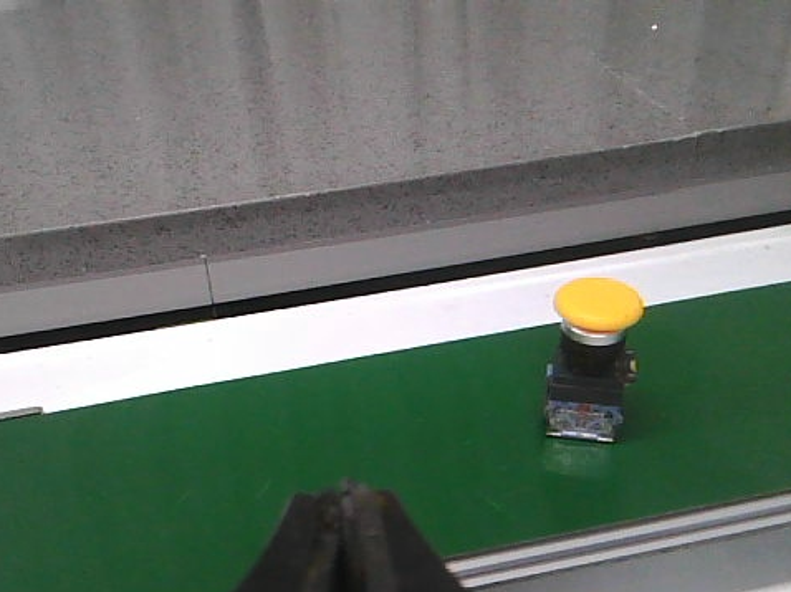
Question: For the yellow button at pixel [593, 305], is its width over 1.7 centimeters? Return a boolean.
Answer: true

